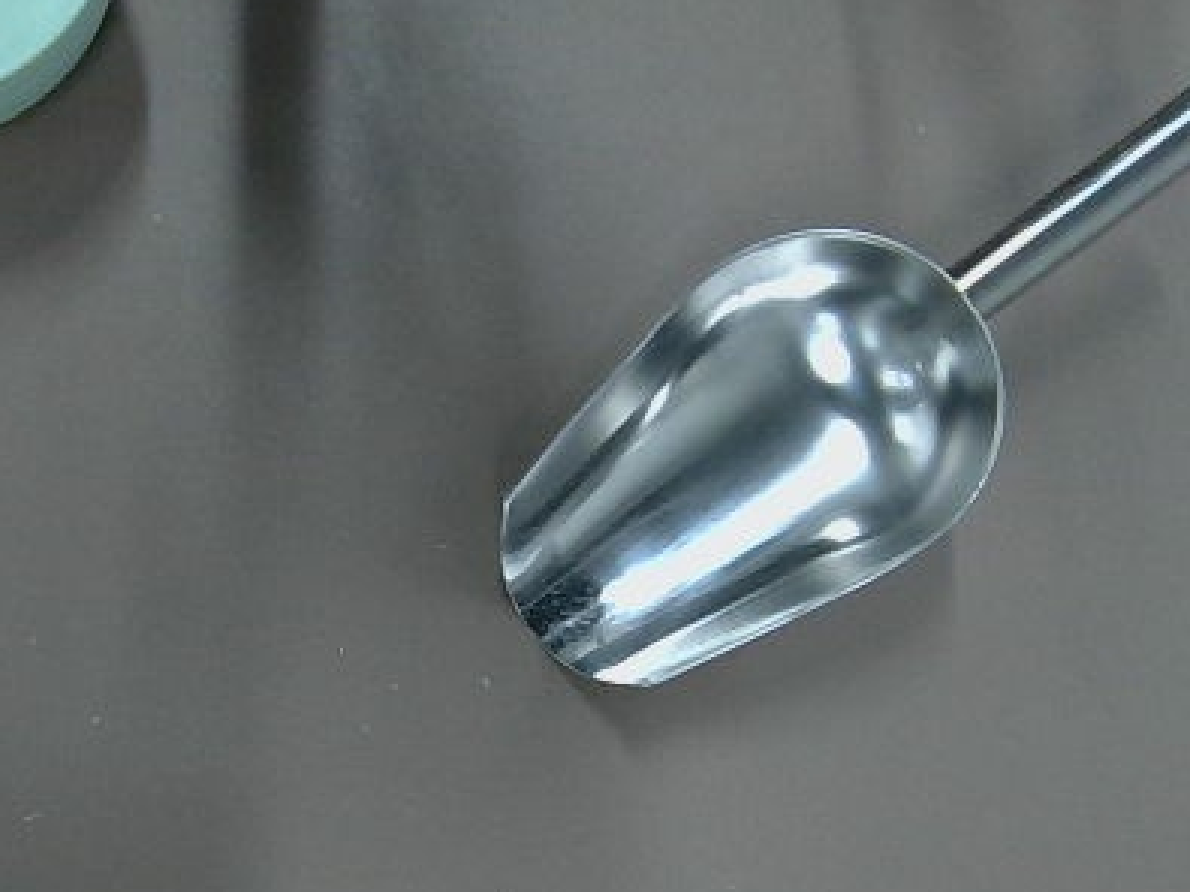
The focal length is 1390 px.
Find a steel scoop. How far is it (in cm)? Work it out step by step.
Pixel: (751, 453)
Endpoints: (812, 230), (957, 521)
Size in pixels = sqrt((957 - 812)^2 + (521 - 230)^2) = 325 px
Actual size ≈ 9.2 cm
Distance = focal length * actual size / size in pixels = 1390 * 9.2 / 325 = 39.3 cm
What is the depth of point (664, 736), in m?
0.41
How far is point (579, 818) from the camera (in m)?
0.41
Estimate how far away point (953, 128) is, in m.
0.44
